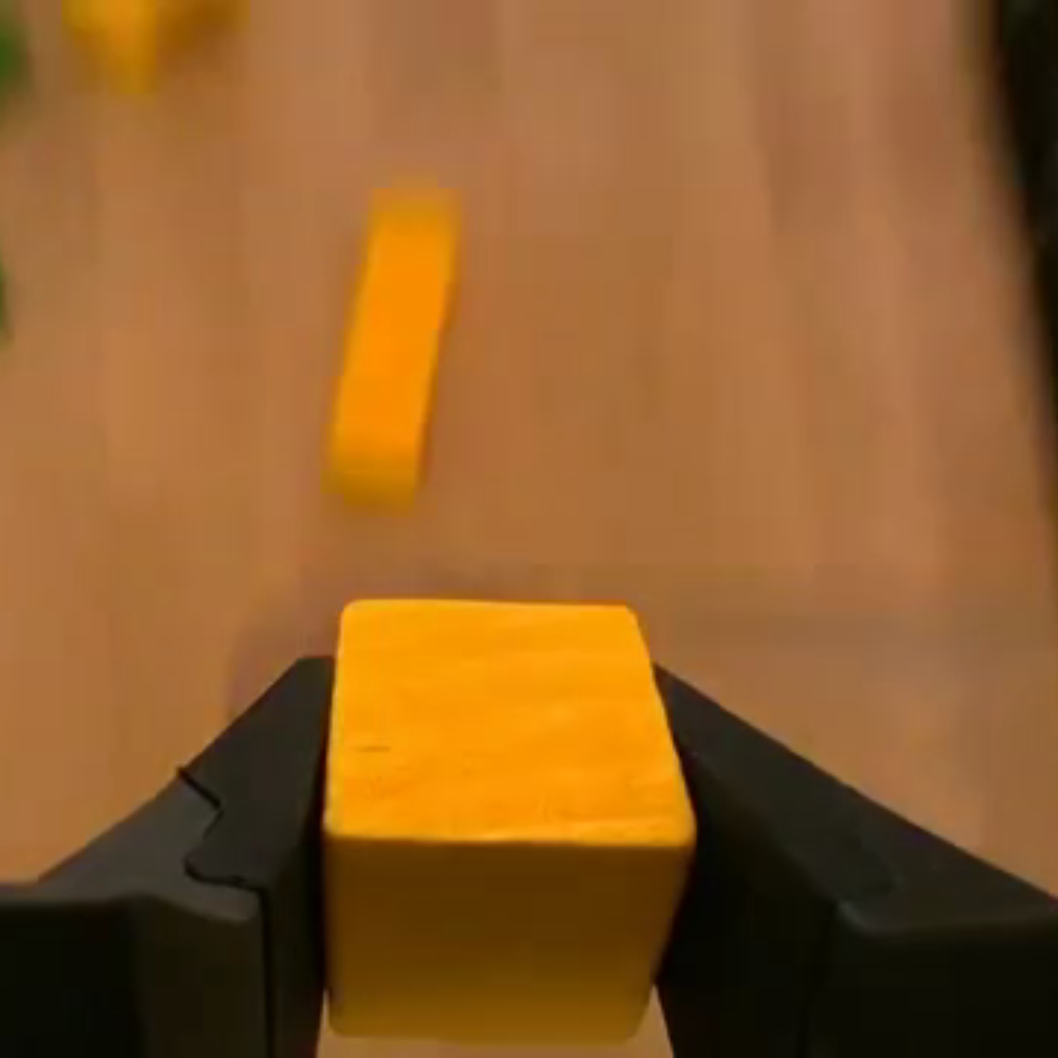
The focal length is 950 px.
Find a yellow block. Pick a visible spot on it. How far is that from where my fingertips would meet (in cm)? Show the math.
Where the fingertips would meet: at (487, 703), depth ≈ 11.0 cm
Yellow block: at (374, 456), depth ≈ 32.6 cm
Forward = object depth - fingertip depth = 32.6 - 11.0 = 21.6 cm
Right of the fingertips ≈ -1.9 cm
Down from the fingertips ≈ -4.7 cm
Total distance = √(forward² + right² + down²) = √(21.6² + (-1.9)² + (-4.7)²) = 22.2 cm
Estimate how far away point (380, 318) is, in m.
0.335
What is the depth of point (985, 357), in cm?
38.2
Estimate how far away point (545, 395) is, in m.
0.355
